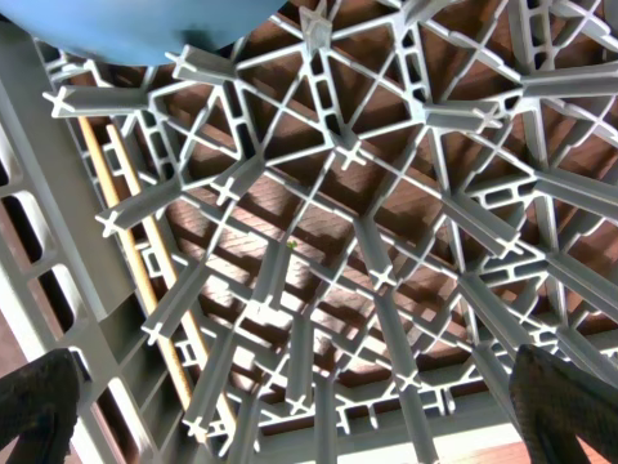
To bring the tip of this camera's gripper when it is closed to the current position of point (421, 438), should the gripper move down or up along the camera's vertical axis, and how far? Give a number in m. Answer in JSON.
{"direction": "down", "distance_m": 0.076}

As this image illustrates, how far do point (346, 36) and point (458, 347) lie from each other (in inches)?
8.09

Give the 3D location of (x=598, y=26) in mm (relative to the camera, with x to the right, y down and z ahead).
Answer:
(144, -102, 209)

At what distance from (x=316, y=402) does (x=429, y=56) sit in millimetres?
218

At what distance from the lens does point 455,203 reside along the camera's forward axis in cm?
22.8

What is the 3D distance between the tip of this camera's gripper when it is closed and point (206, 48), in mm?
150

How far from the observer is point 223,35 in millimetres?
179

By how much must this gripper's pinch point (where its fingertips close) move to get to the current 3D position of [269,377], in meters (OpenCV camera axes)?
(-0.024, 0.063, 0.185)

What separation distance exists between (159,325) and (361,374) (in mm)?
157

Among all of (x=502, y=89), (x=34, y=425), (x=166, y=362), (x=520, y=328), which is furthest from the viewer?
(x=166, y=362)

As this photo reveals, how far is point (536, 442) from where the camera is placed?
8.4 centimetres

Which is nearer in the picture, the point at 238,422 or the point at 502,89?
the point at 502,89

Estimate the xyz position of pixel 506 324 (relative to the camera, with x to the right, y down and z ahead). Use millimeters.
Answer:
(96, 45, 205)

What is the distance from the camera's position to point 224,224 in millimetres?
246

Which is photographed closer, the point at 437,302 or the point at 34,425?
the point at 34,425

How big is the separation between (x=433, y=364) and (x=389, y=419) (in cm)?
4.9

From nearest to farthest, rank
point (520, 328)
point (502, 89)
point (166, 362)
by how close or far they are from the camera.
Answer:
point (520, 328)
point (502, 89)
point (166, 362)

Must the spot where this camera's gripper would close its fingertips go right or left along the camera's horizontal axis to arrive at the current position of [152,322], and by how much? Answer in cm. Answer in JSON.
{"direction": "left", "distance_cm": 6.8}

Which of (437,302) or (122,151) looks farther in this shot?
(437,302)

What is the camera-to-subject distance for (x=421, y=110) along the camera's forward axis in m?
0.227

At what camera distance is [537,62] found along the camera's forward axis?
0.733 feet

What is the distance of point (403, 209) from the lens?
0.254 meters

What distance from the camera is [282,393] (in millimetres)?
291

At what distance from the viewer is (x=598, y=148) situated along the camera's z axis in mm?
240

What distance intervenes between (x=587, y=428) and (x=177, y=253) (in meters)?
0.231

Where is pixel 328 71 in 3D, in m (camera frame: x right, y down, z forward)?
(0.011, -0.086, 0.223)

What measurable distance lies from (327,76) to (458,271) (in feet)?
0.453
